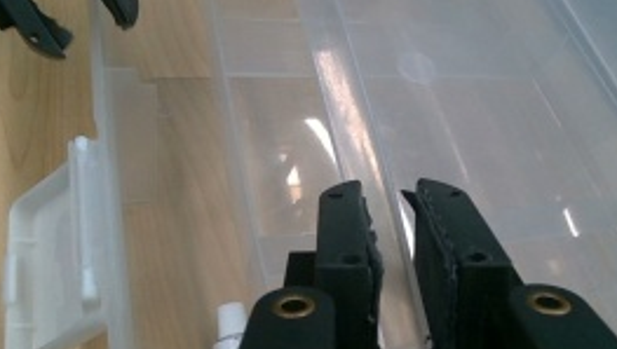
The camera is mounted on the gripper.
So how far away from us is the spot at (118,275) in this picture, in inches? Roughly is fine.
6
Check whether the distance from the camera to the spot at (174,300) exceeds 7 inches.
Yep
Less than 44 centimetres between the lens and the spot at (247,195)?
Yep
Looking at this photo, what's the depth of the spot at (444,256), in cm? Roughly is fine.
8
